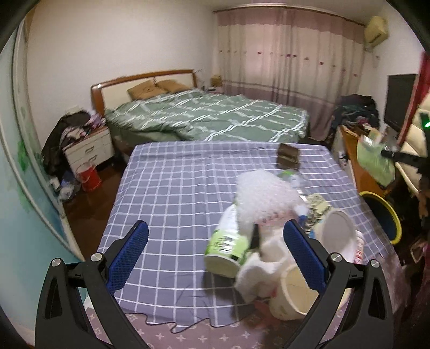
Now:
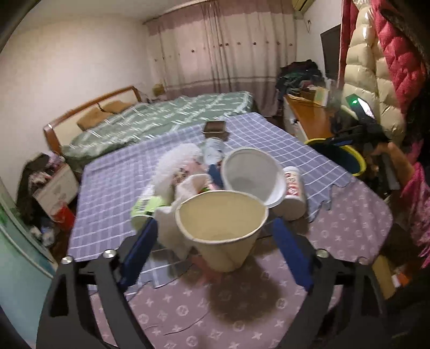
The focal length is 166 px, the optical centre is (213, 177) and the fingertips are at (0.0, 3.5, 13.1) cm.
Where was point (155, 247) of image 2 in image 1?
[219, 284]
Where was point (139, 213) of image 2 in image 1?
[221, 254]
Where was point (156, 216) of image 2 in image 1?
[250, 269]
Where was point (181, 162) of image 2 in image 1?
[277, 206]
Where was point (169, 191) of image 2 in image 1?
[252, 230]
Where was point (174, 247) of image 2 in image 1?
[248, 295]
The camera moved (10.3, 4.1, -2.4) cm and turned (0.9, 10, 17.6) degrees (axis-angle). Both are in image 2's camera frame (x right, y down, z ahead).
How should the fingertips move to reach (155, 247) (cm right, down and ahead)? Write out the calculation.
Same point in image 1: (219, 284)
Lens distortion: too large to triangulate
Depth by eye ≈ 21.3 cm
Right of the camera ≈ -8.3 cm
Down from the camera ≈ 10.2 cm
From the fingertips = (right, down, depth) − fingertips = (-8.3, 10.2, 21.3) − (0.0, 3.5, 13.1) = (-8.3, 6.7, 8.2) cm
Is that point where the fingertips would close? no
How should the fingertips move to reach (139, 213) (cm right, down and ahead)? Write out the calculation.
Same point in image 1: (221, 254)
Lens distortion: too large to triangulate
Depth by eye ≈ 19.8 cm
Right of the camera ≈ -9.7 cm
Down from the camera ≈ 4.8 cm
From the fingertips = (right, down, depth) − fingertips = (-9.7, 4.8, 19.8) − (0.0, 3.5, 13.1) = (-9.7, 1.3, 6.7) cm
Is that point where the fingertips would close? no
